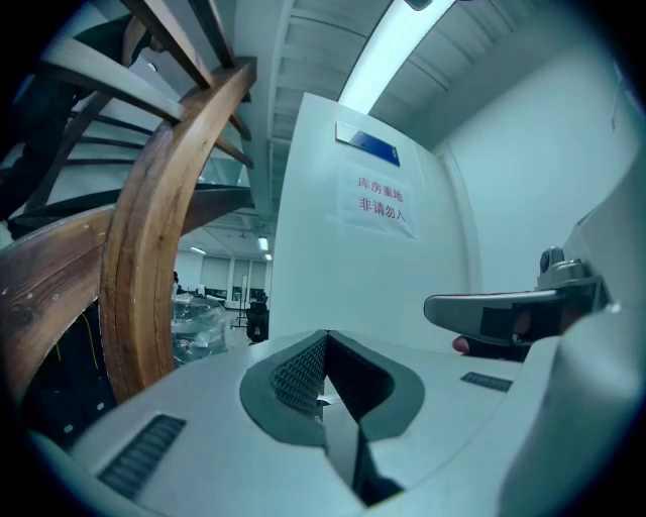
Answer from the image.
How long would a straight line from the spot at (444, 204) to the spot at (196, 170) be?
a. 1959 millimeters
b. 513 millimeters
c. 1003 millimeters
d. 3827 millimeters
c.
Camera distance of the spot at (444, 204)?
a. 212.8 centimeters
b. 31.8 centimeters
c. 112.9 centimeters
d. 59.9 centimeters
d.
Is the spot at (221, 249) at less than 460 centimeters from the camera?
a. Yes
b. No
a.
